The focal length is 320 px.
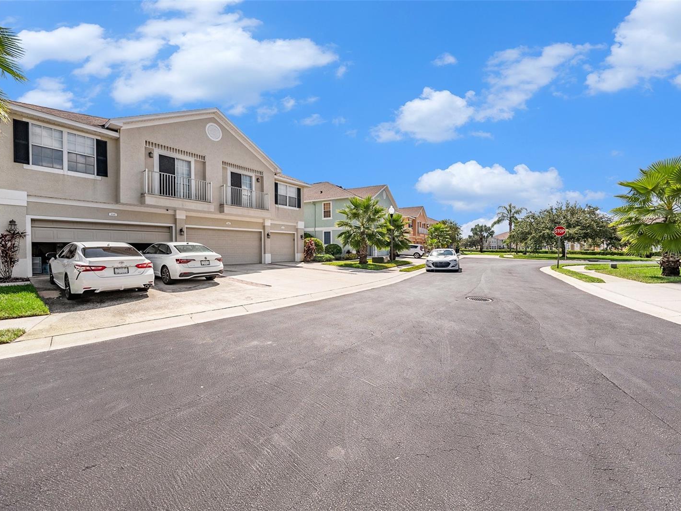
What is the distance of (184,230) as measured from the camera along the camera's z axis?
53.1ft

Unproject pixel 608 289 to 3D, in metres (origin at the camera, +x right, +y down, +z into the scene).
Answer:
(9.63, 1.24, 11.98)

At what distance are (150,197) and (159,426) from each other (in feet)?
45.1

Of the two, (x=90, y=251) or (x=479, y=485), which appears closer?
(x=479, y=485)

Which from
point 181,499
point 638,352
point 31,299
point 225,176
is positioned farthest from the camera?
point 225,176

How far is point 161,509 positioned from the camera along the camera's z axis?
78.6 inches

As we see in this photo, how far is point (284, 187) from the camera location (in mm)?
21982

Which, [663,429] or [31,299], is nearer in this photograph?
[663,429]

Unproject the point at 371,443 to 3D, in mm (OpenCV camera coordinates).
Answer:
(255, 1589, 2744)

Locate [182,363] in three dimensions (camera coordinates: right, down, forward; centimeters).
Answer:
(-225, 152, 448)

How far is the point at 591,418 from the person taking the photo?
3213 millimetres

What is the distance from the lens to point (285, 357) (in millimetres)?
4770

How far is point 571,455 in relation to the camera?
264 centimetres

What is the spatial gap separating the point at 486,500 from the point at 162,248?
12355mm

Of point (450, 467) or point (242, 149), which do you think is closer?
point (450, 467)

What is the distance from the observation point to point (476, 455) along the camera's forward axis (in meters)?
2.60

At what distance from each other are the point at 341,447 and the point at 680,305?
10.6m

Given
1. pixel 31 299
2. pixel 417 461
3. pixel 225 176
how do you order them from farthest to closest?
1. pixel 225 176
2. pixel 31 299
3. pixel 417 461

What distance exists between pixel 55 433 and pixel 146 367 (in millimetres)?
1516

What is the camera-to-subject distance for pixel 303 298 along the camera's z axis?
10081 millimetres

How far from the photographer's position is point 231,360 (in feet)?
15.1

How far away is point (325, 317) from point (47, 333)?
532 cm

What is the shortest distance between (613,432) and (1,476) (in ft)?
16.3
